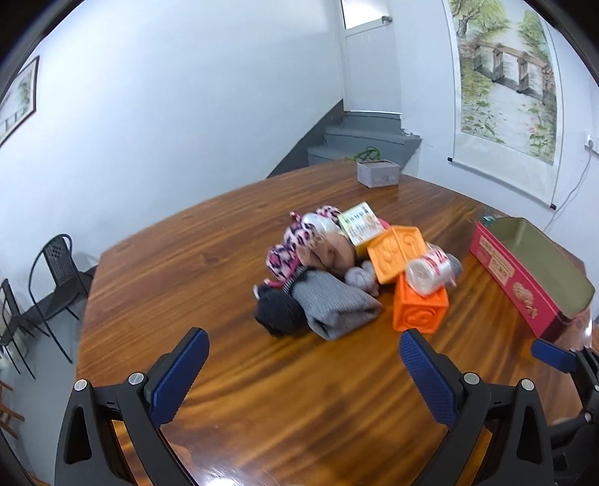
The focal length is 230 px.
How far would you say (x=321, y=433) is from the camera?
6.50 inches

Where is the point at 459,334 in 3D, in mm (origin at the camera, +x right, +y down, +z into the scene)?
(186, 85, 219)

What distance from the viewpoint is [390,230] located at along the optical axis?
0.256 m

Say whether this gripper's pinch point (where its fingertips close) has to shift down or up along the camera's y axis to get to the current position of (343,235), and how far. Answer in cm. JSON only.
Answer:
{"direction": "up", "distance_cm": 7.0}

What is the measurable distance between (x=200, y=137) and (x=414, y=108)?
1615 millimetres

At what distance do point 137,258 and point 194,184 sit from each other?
54.27 inches

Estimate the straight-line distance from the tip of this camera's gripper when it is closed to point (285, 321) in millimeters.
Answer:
116

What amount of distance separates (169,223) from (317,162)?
1.648m

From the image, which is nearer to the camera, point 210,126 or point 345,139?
point 210,126

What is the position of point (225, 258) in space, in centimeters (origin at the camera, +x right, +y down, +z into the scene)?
(-14.5, -0.8, 41.6)

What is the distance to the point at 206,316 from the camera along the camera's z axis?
0.988 feet

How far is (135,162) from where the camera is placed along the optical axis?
127.9 centimetres

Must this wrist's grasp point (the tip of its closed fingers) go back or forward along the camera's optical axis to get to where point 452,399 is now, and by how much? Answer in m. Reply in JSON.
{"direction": "back", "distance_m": 0.076}

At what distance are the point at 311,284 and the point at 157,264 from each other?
1.222ft

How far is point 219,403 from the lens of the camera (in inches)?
7.72

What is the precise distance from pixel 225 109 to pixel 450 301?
1.891 m

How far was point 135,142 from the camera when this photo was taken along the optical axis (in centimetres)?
120.3

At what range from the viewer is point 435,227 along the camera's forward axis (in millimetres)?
410

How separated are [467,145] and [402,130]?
1.937 feet

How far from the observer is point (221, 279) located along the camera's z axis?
14.36 inches

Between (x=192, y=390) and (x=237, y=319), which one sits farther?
(x=237, y=319)

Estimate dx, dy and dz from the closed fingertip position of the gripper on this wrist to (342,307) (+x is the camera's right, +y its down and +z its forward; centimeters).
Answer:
(4.1, 1.1, 9.9)

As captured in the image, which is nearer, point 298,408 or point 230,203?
point 298,408

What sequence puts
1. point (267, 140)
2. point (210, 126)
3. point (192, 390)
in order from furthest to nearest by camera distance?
point (267, 140), point (210, 126), point (192, 390)

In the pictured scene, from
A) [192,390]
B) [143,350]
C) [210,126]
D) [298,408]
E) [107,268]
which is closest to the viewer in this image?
[298,408]

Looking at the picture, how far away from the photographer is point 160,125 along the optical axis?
1247 mm

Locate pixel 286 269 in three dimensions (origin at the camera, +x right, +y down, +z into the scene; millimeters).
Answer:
(-21, 9, 314)
